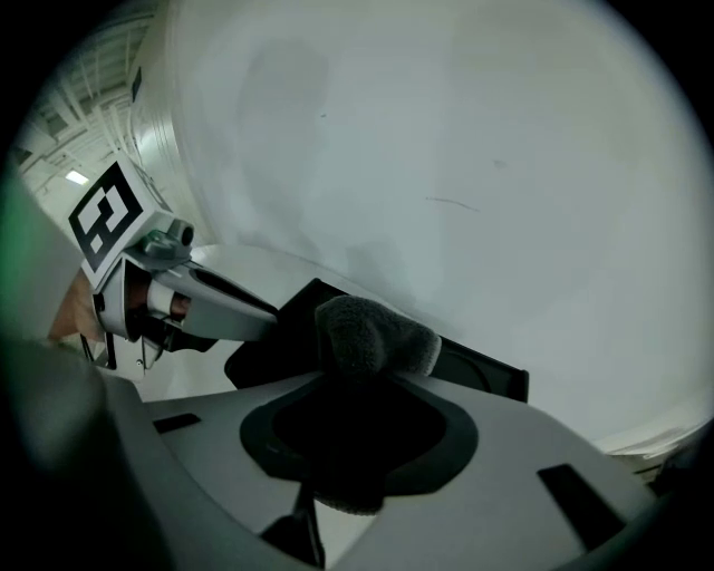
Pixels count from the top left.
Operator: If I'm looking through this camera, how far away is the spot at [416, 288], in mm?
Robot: Roughly 253 millimetres.
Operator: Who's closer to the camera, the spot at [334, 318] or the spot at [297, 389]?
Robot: The spot at [297, 389].
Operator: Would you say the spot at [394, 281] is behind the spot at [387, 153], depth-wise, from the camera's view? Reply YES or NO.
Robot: YES.
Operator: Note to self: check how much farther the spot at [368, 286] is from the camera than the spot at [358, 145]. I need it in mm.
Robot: Roughly 143 millimetres.
